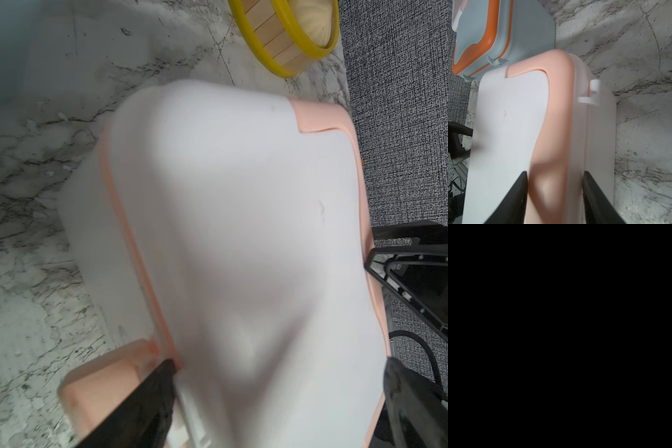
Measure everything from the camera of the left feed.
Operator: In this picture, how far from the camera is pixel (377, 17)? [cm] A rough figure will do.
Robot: 48 cm
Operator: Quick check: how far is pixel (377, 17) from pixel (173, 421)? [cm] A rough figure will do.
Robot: 71 cm
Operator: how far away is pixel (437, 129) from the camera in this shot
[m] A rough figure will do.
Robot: 0.43 m
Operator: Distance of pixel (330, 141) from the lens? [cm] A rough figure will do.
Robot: 13 cm
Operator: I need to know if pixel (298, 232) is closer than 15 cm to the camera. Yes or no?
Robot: yes
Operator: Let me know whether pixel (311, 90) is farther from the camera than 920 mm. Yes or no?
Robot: no
